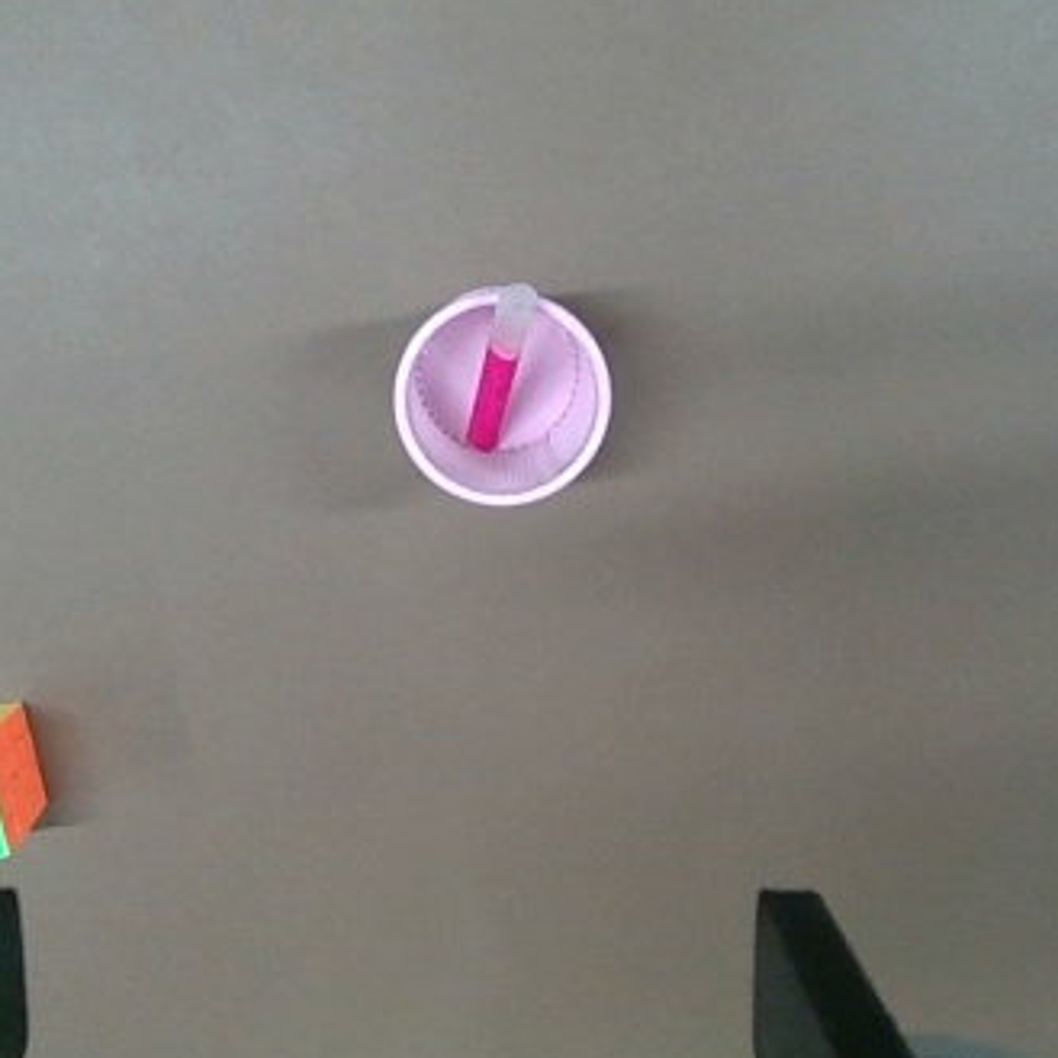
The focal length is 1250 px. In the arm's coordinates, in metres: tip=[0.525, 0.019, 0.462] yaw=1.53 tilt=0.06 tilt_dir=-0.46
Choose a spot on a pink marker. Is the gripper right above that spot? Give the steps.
Pink marker: pixel (493, 384)
Where the gripper would land: (472, 487)
Gap right in the image ~ 0.012 m
Gap up in the image ~ 0.056 m
Image right, in the arm's axes = (cos(yaw), sin(yaw)) = (cos(1.53), sin(1.53)) = (0.041, 0.999)
Image up, in the arm's axes = (-sin(yaw), cos(yaw)) = (-0.999, 0.041)
Move = gap right * image right + gap up * image up = 0.012 * (0.041, 0.999) + 0.056 * (-0.999, 0.041) = (-0.055, 0.014) m
New position = tip + move = (0.525, 0.019) + (-0.055, 0.014) = (0.470, 0.033) m
Length of the move = sqrt((-0.055)**2 + 0.014**2) = 0.057 m
Lined up (within 0.02 m)? 0.057 >= 0.02, so no
